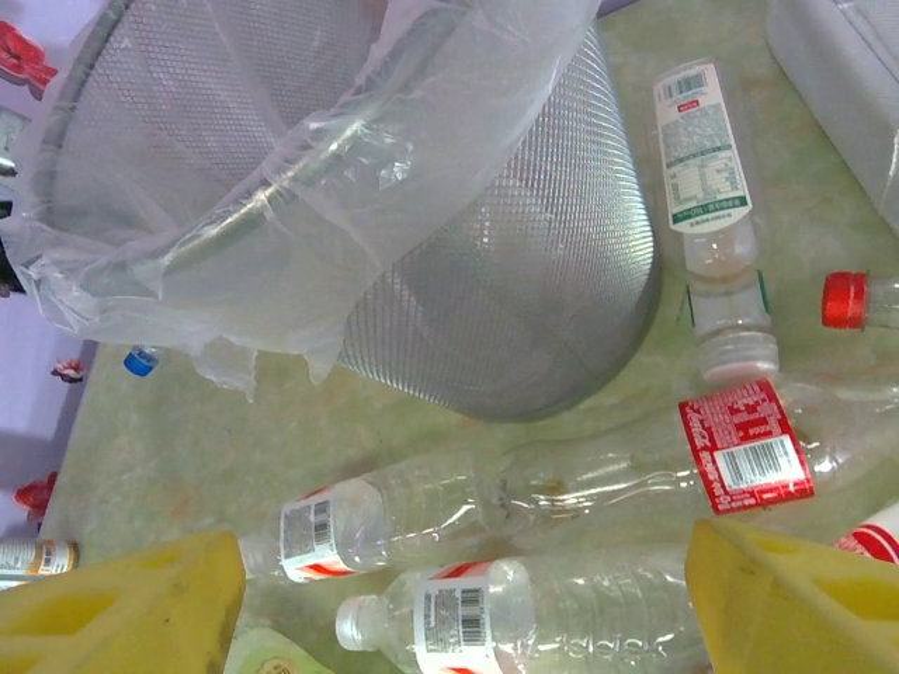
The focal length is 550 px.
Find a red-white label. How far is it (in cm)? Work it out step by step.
Location: (738, 428)
Endpoints: (725, 391), (766, 505)
Size in the image = √((766 − 725)² + (505 − 391)²) = 121 px
True size ≈ 5.7 cm
Depth = focal length × true size ÷ size in the image = 550 × 5.7 ÷ 121 = 25.9 cm
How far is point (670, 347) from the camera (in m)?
0.355
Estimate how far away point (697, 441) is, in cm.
27.0
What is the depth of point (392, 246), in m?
0.175
